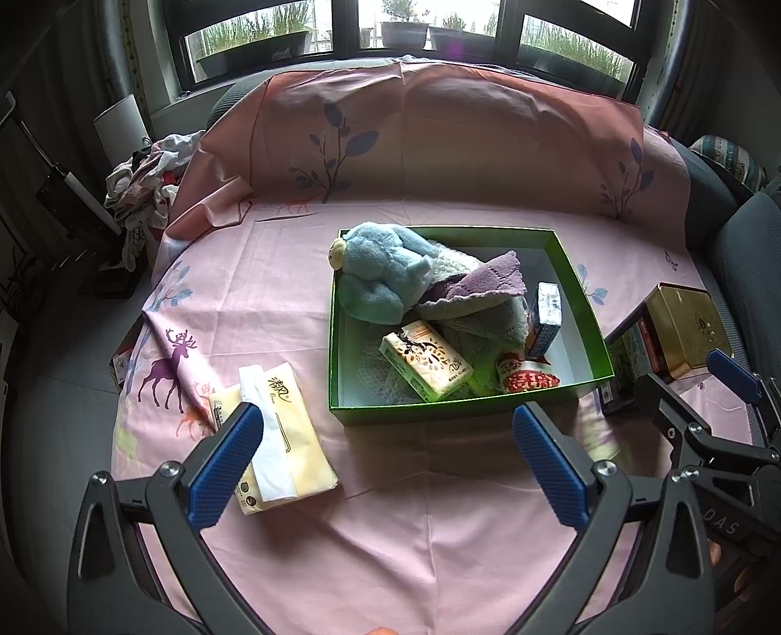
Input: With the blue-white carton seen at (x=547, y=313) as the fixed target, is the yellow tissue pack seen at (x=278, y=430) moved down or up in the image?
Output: up
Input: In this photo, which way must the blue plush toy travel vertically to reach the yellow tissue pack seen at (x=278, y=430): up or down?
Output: down
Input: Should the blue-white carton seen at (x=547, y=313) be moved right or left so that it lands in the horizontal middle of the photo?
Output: left
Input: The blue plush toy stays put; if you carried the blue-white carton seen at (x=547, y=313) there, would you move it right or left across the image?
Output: left
